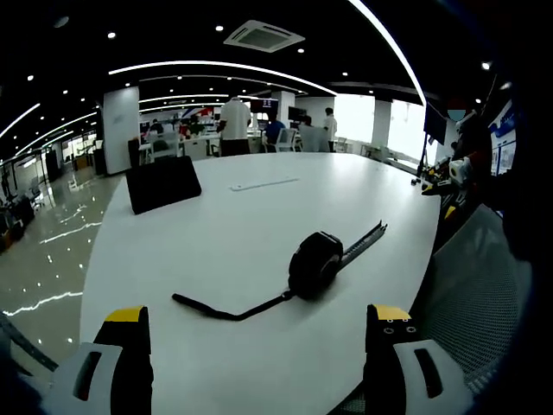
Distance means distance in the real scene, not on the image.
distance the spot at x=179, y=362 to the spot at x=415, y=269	441 mm
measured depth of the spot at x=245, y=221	425 mm
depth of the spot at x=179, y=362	146 mm
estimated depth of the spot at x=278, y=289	261 mm
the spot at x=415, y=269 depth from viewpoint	283 mm
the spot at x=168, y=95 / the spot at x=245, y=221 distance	7335 mm
